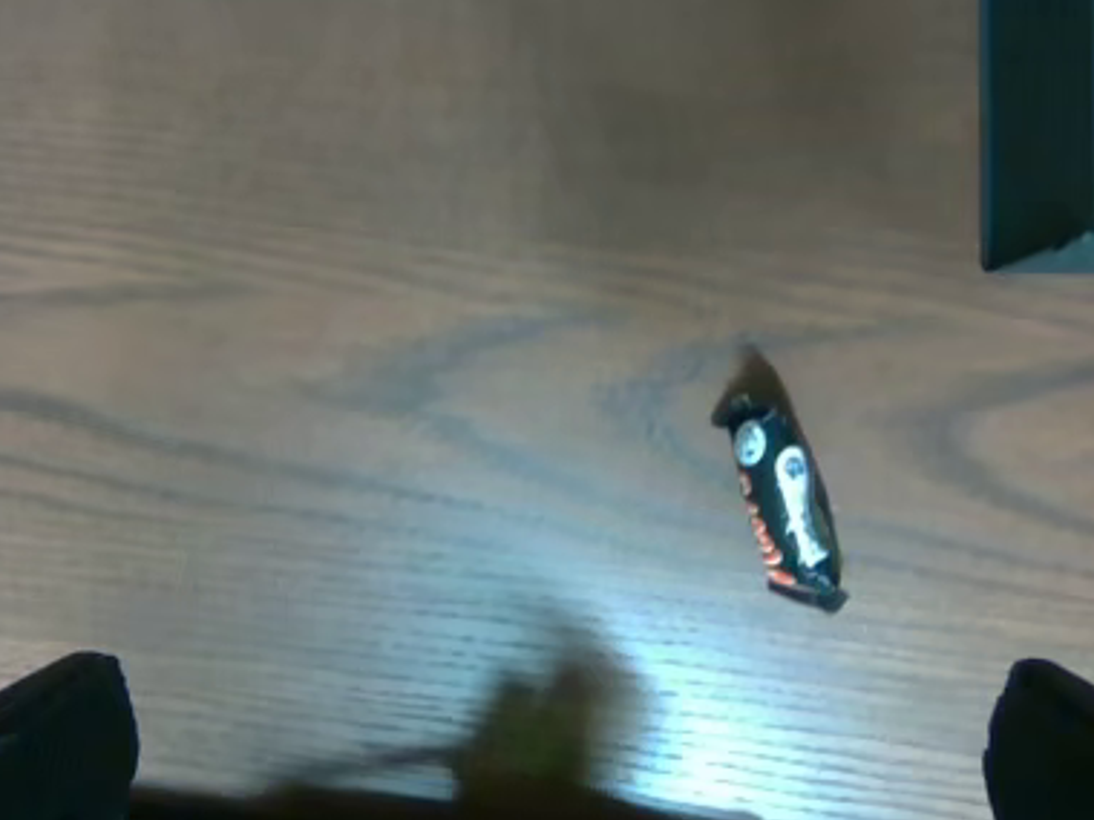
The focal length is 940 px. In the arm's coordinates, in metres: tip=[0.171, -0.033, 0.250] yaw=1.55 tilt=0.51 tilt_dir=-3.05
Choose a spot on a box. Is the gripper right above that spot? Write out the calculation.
Box: at (1046, 234)
Spot straight below the gripper: (590, 499)
Gap right in the picture ≈ 0.142 m
Gap up in the picture ≈ 0.090 m
Picture right, in the arm's axes = (cos(yaw), sin(yaw)) = (cos(1.55), sin(1.55)) = (0.021, 1.000)
Picture up, in the arm's axes = (-sin(yaw), cos(yaw)) = (-1.000, 0.021)
Move = gap right · picture right + gap up · picture up = 0.142 · (0.021, 1.000) + 0.090 · (-1.000, 0.021) = (-0.087, 0.144) m
New position = tip + move = (0.171, -0.033) + (-0.087, 0.144) = (0.084, 0.111) m
Distance to move = √((-0.087)² + 0.144²) = 0.168 m
Lined up (within 0.02 m)? 0.168 ≥ 0.02, so no
